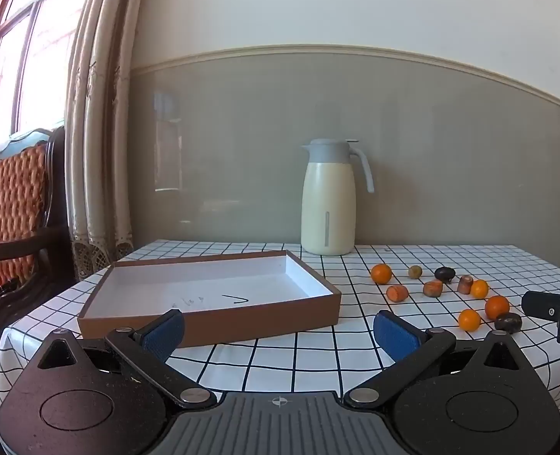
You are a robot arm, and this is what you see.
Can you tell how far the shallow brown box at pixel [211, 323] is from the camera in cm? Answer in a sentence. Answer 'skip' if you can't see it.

The shallow brown box at pixel [211, 323] sits about 31.5cm away.

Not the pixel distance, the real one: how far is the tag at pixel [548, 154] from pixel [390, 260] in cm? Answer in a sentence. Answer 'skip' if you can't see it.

skip

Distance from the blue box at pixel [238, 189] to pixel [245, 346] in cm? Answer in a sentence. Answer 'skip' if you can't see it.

skip

